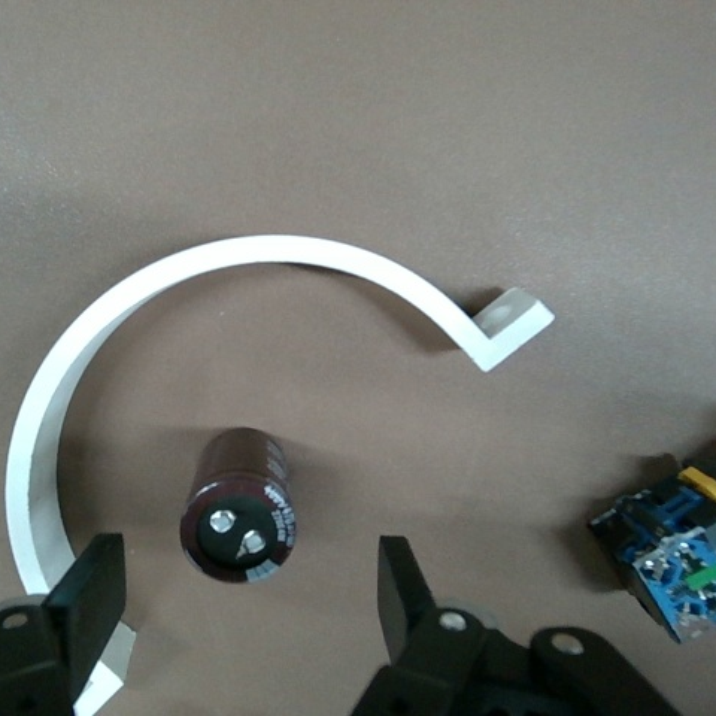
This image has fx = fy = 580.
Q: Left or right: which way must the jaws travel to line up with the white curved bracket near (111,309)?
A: Left, judging by the image.
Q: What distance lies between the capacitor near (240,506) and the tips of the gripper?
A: The capacitor near (240,506) is 3.0cm away.
